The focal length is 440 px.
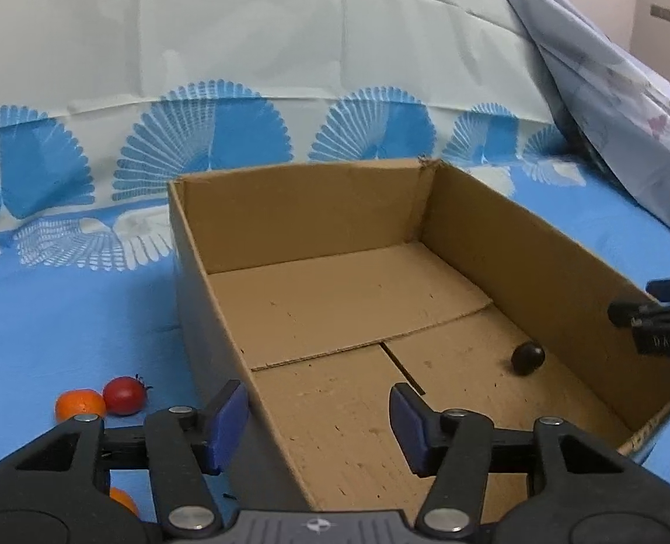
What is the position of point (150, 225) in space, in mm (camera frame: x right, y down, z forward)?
(-226, -58, 498)

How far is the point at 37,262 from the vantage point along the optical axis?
1.414ft

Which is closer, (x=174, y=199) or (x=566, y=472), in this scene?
(x=566, y=472)

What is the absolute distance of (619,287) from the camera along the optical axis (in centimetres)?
28.6

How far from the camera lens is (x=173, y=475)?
0.229 feet

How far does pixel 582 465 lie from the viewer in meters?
0.075

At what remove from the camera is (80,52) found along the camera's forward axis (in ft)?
1.414

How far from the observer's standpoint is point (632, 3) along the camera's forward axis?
4.388ft

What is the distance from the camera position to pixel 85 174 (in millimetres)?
484

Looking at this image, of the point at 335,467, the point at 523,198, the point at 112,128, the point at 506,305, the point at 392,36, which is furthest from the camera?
the point at 523,198

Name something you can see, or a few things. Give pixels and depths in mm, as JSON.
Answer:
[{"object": "red tomato", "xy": [124, 395], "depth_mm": 288}, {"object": "dark purple fruit", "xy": [528, 358], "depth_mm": 323}, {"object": "open cardboard box", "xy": [299, 201], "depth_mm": 401}]

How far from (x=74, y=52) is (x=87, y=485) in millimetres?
562

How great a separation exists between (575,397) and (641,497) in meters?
0.302

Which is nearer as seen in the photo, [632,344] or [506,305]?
[632,344]

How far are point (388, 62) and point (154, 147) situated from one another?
41.5 centimetres

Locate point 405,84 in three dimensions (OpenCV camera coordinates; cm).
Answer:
(12.6, -33.3, 71.4)

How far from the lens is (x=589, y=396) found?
12.31 inches

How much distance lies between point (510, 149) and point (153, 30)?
0.794 meters
